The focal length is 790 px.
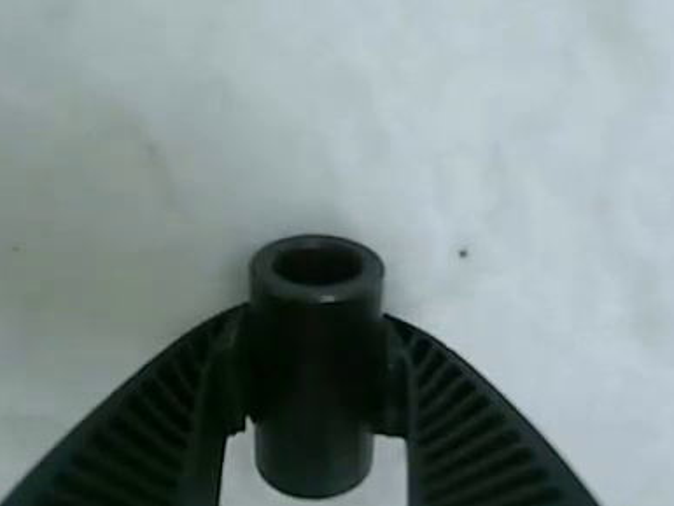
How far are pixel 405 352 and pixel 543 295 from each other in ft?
0.080

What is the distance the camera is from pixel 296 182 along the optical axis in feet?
0.381

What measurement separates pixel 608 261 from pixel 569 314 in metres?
0.010

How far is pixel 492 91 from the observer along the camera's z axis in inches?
4.30

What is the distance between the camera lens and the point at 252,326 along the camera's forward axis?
0.389 feet

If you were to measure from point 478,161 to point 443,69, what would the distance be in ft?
0.048

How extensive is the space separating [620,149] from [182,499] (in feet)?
0.248

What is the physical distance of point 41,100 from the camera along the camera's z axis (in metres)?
0.115

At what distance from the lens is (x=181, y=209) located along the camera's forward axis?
0.391 ft

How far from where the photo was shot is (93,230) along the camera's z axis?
122mm

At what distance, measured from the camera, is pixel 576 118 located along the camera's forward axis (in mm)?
110

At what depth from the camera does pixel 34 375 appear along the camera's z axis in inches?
5.19

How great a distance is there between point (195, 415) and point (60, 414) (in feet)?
0.131

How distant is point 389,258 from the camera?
121mm

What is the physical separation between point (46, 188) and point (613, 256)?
86 mm

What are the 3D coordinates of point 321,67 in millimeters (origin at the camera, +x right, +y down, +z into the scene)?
(-2, -26, 109)

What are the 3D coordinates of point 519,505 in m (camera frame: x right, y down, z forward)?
(0.021, 0.029, 0.090)

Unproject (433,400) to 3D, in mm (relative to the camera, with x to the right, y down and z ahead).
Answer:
(13, 20, 108)
